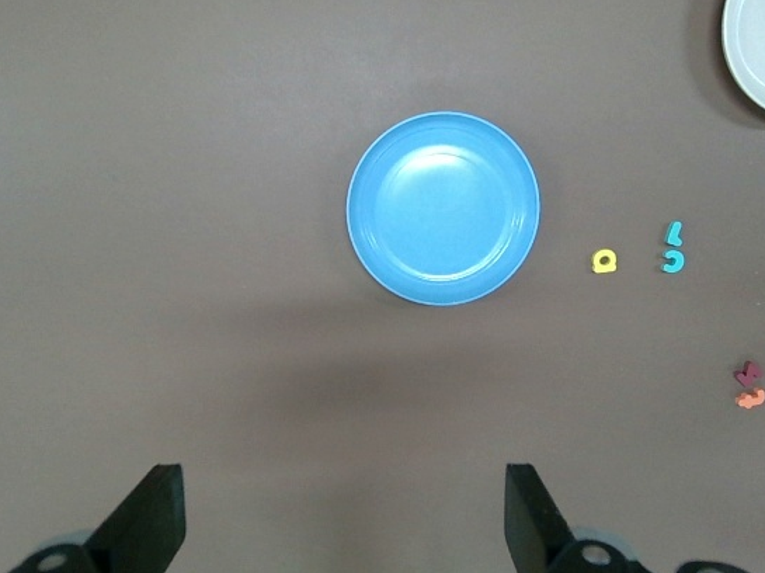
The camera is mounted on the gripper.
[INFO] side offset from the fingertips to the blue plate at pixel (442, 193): 0.074 meters right.
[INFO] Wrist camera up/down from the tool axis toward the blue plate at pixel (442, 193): Up.
